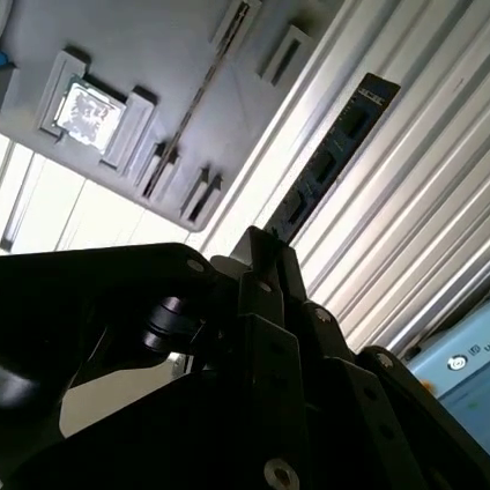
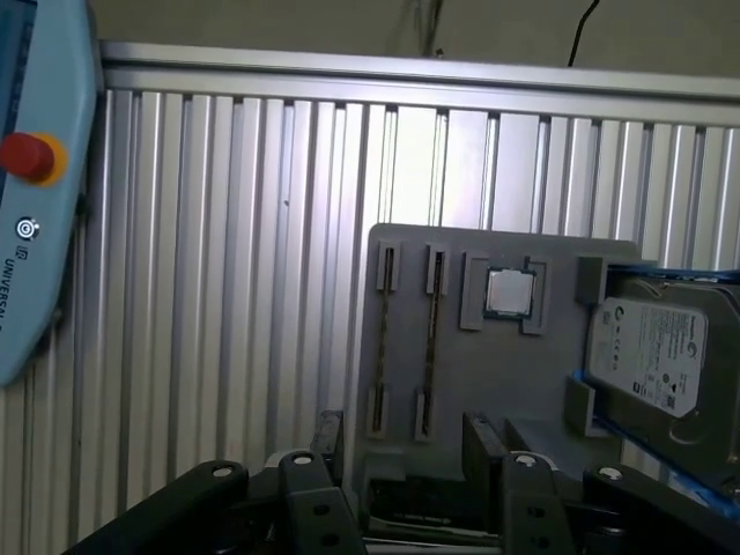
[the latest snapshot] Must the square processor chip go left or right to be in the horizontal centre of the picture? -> left
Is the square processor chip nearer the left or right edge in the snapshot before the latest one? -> left
